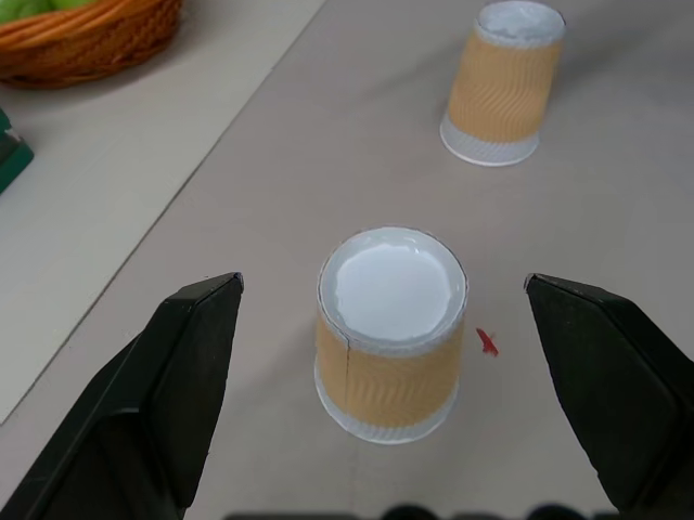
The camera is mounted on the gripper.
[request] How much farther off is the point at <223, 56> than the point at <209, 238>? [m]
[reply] 0.122 m
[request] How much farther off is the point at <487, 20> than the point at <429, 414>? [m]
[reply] 0.060 m
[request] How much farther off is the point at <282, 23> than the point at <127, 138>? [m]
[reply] 0.090 m
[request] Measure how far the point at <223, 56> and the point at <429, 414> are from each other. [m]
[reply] 0.363 m
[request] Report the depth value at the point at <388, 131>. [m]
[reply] 0.318 m
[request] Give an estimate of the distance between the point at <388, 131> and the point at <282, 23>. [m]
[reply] 0.200 m
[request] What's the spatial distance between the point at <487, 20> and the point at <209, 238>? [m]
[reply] 0.211 m
